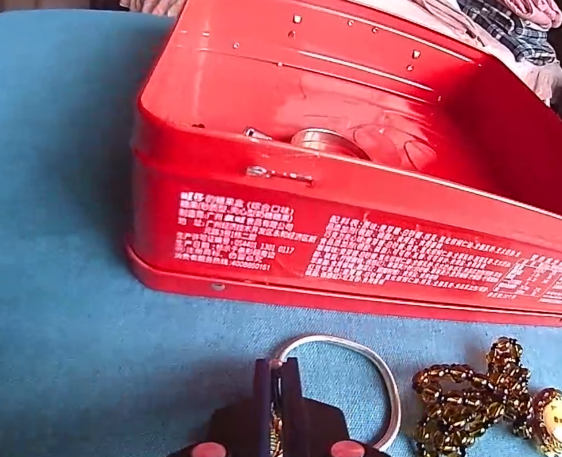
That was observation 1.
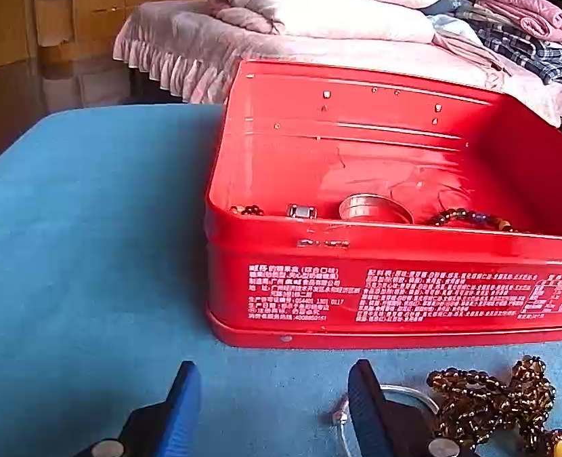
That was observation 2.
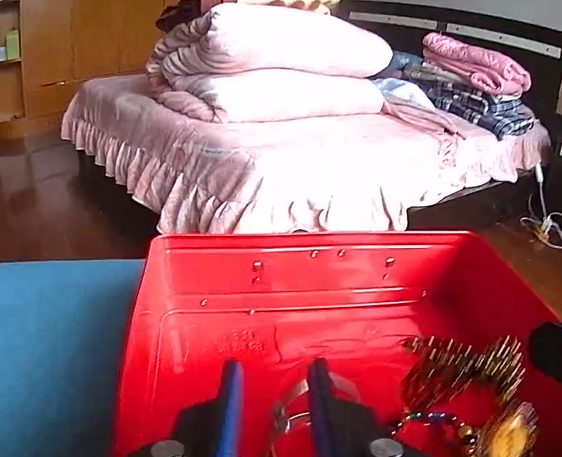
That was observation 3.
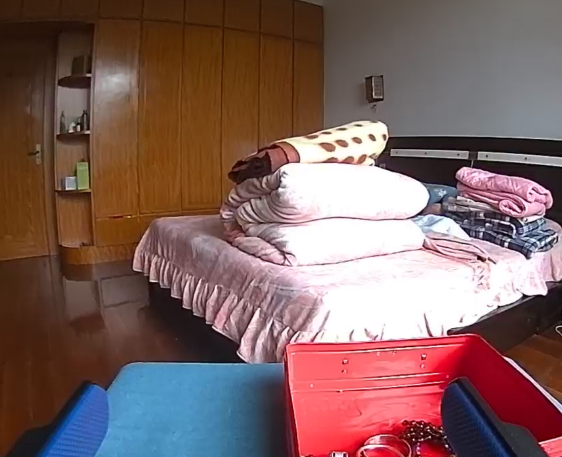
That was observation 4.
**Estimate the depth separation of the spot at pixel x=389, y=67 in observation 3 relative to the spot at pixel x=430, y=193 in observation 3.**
About 1.136m.

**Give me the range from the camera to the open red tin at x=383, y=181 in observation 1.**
That's 0.113m.

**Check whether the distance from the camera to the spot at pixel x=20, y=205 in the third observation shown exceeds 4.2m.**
No.

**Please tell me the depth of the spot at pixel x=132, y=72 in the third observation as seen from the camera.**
3.082m.

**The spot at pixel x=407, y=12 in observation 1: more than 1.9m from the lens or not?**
No.

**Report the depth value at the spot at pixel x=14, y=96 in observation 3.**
Depth: 2.697m.

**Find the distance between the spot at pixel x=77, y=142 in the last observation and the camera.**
I'd estimate 3.223m.

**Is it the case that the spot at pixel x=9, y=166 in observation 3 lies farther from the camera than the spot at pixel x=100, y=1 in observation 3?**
No.

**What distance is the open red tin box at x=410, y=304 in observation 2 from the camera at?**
I'd say 0.161m.

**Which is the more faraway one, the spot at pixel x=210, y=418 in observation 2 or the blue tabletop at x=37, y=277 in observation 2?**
The blue tabletop at x=37, y=277 in observation 2 is more distant.

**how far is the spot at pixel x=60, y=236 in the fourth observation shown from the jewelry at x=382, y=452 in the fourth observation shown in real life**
Approximately 3.565m.

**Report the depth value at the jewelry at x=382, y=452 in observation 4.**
The camera is 0.355m from the jewelry at x=382, y=452 in observation 4.

